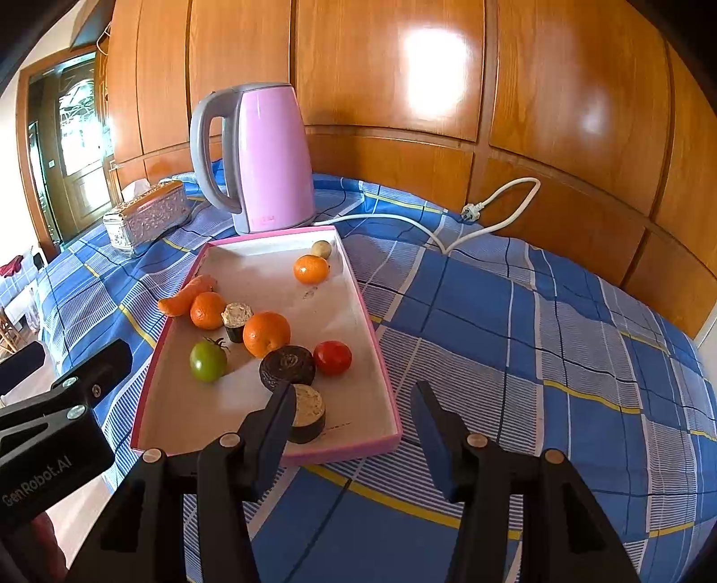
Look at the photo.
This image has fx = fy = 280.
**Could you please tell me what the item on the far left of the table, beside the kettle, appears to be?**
It appears to be a decorative silvery tissue box with a tissue poking out of the top.

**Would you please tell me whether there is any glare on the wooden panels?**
Yes, there is a bright reflection on the glossy wood near the top of the picture.

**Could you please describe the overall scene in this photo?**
A table covered with a blue checked cloth holds a shallow tray of colourful fruit- and vegetable-like items, with a kettle and a tissue box behind it. Black gripper fingers reach in from the bottom of the view. Glossy wooden panelling lines the wall at the back, and a doorway is visible on the left.

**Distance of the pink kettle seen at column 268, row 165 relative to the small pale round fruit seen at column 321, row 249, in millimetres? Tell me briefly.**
Close to 147mm.

